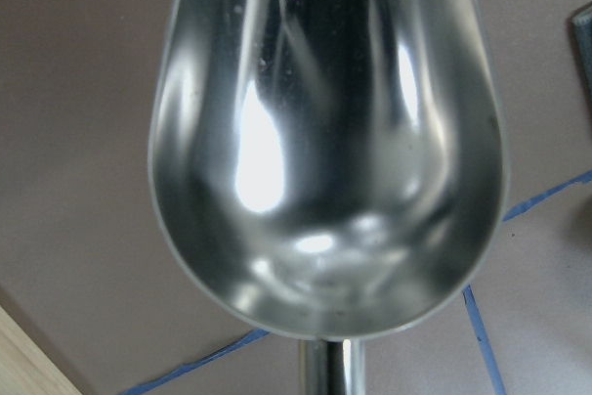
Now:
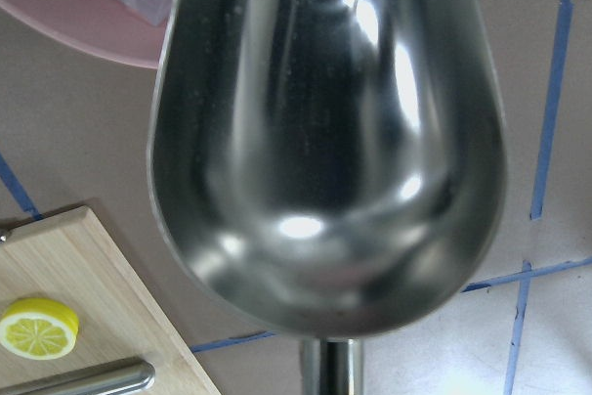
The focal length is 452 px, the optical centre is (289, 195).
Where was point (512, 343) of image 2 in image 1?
[478, 338]
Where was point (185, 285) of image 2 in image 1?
[65, 319]
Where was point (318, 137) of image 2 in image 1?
moved
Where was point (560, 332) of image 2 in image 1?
[529, 313]
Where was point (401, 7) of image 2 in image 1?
moved
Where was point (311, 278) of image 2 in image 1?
moved
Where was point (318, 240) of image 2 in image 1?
moved
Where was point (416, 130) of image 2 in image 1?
moved
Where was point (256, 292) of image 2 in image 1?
moved
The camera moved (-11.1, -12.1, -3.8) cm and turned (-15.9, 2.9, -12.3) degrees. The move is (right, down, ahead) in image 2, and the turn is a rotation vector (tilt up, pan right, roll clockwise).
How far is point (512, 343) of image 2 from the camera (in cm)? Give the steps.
Same point in image 1: (478, 338)
Lens distortion: small
Corrected for the turn = (478, 338) rotated by (15.9, -2.9, 12.3) degrees = (423, 239)
Parallax in y = 239 - 343 = -104 px
Pixels from centre = 239 - 195 = 44 px
Depth = (focal length * move down - pixels from centre * move ahead) / parallax = (452 * (-12.1) - 44 * (-3.8)) / (-104) = (-5469.2 - (-167.2)) / (-104) = -5302 / (-104) = 51.0 cm
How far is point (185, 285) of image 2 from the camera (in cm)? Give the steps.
Same point in image 1: (65, 319)
Lens distortion: small
Corrected for the turn = (65, 319) rotated by (15.9, -2.9, 12.3) degrees = (33, 140)
Parallax in x = 33 - 185 = -152 px
Pixels from centre = 33 - 289 = -256 px
Depth = (focal length * move right - pixels from centre * move ahead) / parallax = (452 * (-11.1) - (-256) * (-3.8)) / (-152) = (-5017.2 - 972.8) / (-152) = -5990 / (-152) = 39.4 cm
